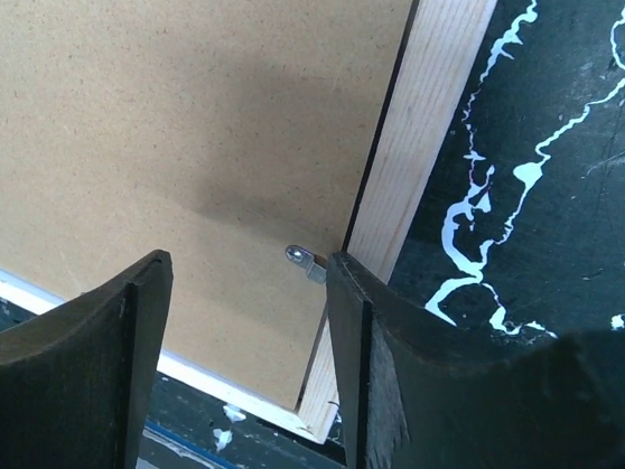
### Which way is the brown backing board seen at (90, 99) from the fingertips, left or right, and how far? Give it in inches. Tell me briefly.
Roughly 2 inches to the left.

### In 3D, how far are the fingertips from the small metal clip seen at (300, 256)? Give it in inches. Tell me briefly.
1 inch in a straight line.

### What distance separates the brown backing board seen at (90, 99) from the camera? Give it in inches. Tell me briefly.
I'd estimate 7 inches.

